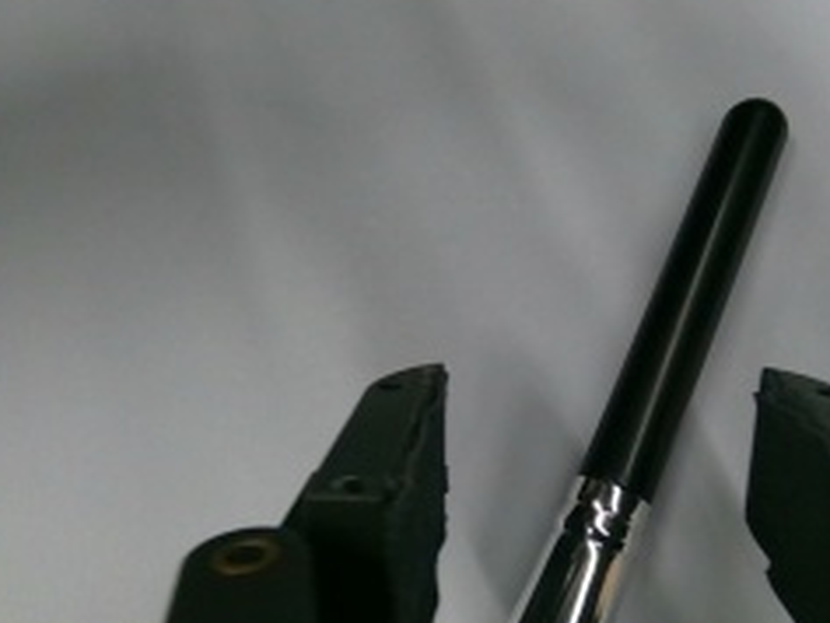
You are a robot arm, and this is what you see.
In reality, the black rod seen at [656, 376] is 11 mm wide.
The black rod seen at [656, 376] sits 120 mm from the camera.
